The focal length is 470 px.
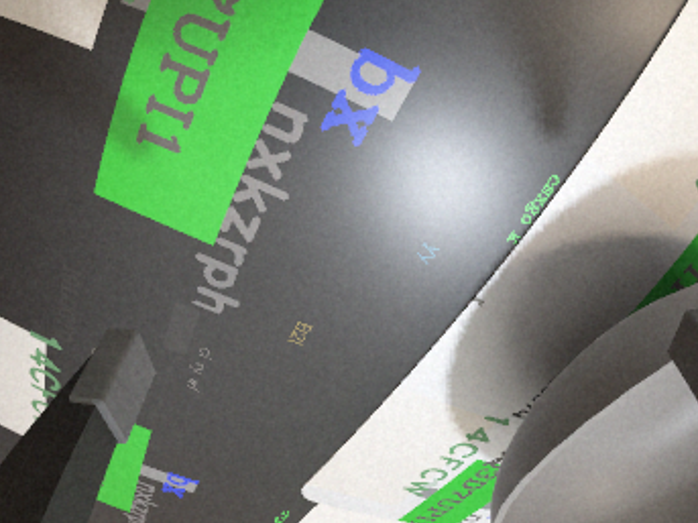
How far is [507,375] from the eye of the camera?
0.170 meters

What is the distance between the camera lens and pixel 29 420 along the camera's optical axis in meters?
0.196

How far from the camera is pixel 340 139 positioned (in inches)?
4.83

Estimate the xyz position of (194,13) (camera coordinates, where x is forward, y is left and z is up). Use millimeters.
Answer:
(104, 40, 63)

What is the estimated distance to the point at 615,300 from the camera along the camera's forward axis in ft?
0.497

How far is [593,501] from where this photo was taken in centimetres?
19.3

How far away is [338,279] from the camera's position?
14.7 centimetres

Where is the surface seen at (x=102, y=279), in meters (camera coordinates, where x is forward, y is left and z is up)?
(0.148, 0.085, -0.007)

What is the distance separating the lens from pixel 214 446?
0.645 ft

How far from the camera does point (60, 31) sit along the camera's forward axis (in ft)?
0.338

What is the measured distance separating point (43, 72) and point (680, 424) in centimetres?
30.3
